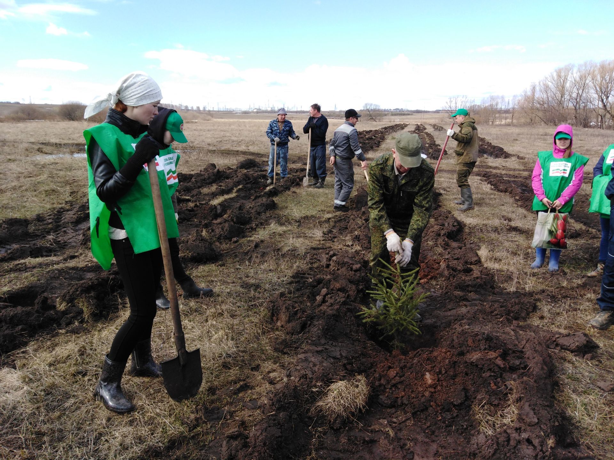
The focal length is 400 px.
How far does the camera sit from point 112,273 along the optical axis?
15.6ft

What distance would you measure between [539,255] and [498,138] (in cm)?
2386

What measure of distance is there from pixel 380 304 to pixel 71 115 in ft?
150

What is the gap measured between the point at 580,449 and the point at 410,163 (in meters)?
2.31

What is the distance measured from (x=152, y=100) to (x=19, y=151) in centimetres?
1598

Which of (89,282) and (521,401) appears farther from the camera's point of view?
(89,282)

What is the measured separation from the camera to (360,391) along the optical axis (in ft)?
9.66

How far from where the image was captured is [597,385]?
317 cm

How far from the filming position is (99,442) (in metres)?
2.53

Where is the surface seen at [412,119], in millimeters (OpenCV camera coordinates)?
(20252, -21300, 76938)

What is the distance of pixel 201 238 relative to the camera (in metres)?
6.25

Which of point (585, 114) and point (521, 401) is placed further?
point (585, 114)

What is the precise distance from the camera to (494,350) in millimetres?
3289

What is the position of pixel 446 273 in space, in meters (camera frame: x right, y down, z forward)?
(1.86, 0.58, 5.30)

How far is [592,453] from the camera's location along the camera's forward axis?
8.47ft

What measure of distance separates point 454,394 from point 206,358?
1.99 m

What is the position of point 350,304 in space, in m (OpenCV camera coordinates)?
(0.47, 0.80, 4.27)

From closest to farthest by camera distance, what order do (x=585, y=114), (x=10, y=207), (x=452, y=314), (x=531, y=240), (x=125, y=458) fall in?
(x=125, y=458) → (x=452, y=314) → (x=531, y=240) → (x=10, y=207) → (x=585, y=114)

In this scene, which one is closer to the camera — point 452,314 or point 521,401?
point 521,401

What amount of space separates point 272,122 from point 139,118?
28.1ft

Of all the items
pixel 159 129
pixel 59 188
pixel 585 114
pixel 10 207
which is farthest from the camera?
pixel 585 114

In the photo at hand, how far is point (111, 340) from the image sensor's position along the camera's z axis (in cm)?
361

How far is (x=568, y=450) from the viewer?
8.41 ft
